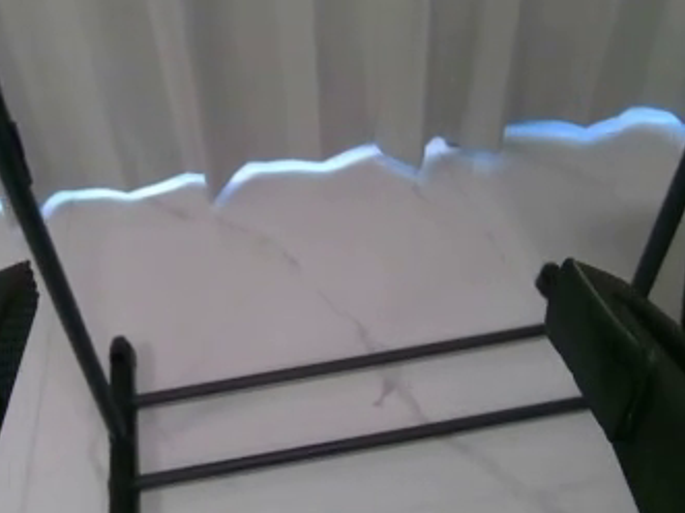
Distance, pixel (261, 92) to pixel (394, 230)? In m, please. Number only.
0.38

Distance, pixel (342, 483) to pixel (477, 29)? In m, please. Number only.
0.88

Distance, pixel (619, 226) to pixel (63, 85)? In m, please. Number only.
1.07

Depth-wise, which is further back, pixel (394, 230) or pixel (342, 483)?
pixel (394, 230)

